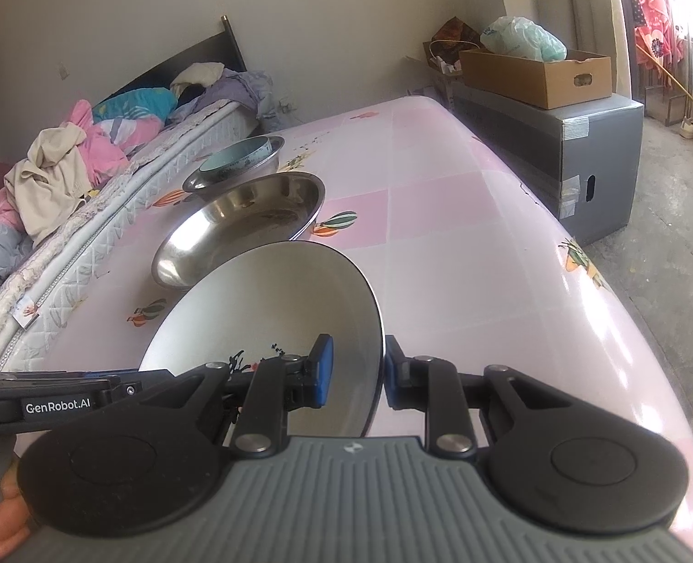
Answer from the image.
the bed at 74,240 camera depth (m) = 0.633
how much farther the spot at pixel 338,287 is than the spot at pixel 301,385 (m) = 0.075
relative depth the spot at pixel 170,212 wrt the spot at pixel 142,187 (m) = -0.367
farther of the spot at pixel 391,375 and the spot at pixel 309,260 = spot at pixel 309,260
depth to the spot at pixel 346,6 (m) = 1.432
